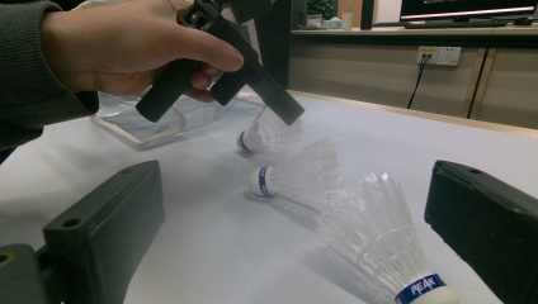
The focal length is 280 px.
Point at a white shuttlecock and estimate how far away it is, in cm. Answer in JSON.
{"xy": [300, 180], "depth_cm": 21.1}
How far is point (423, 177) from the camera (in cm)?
26.7
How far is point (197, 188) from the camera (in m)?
0.267
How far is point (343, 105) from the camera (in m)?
0.490
